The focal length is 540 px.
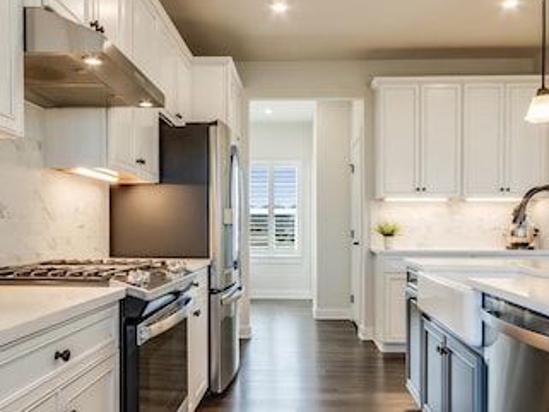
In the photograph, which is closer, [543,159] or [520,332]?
[520,332]

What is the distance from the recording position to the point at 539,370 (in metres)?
1.46

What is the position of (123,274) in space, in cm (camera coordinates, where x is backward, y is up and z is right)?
(-191, -25, -54)

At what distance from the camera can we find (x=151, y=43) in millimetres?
3240

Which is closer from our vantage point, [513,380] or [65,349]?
[65,349]

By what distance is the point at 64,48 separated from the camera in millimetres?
1728

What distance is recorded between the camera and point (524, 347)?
5.12 ft

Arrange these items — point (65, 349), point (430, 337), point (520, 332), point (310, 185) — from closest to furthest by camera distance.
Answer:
point (65, 349), point (520, 332), point (430, 337), point (310, 185)

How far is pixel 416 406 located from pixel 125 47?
8.64 feet

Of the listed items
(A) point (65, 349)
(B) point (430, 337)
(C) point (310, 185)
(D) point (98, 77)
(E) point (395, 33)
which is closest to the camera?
(A) point (65, 349)

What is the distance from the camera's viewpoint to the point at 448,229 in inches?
202

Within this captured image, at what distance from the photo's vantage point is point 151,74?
3.21 meters

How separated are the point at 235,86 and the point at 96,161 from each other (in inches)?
103

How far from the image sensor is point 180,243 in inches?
129

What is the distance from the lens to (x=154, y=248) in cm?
330

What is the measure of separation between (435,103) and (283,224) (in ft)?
14.4

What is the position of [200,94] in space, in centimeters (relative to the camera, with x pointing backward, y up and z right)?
(-460, 91, -61)

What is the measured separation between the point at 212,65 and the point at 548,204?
323 centimetres

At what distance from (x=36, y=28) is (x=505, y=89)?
13.9 ft

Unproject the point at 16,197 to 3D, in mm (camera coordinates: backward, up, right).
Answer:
(-2286, 29, -1080)

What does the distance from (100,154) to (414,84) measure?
3.30 meters

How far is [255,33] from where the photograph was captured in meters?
4.77

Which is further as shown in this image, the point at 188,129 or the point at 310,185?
the point at 310,185
